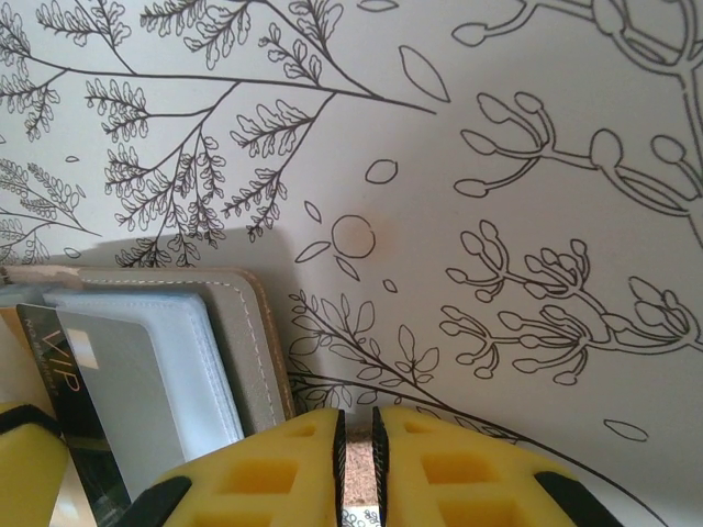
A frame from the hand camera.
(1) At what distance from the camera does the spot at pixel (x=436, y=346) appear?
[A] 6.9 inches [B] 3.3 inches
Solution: B
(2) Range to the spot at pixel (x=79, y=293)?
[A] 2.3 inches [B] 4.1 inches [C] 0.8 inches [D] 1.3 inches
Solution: B
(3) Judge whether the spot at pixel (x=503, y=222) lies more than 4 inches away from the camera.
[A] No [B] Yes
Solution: A
